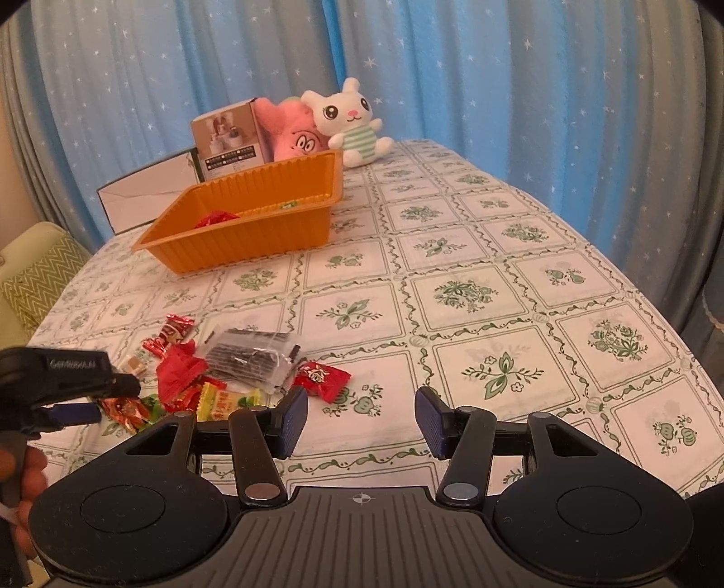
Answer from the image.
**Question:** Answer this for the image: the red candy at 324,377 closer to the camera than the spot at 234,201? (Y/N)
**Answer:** Y.

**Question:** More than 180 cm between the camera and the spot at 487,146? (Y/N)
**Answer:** N.

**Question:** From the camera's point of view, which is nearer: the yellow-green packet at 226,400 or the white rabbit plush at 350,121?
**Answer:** The yellow-green packet.

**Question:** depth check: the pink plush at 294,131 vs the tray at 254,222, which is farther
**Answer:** The pink plush.

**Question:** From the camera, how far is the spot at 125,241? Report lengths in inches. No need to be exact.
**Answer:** 23 in.

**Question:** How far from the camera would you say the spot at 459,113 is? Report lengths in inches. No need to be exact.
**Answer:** 30 in.

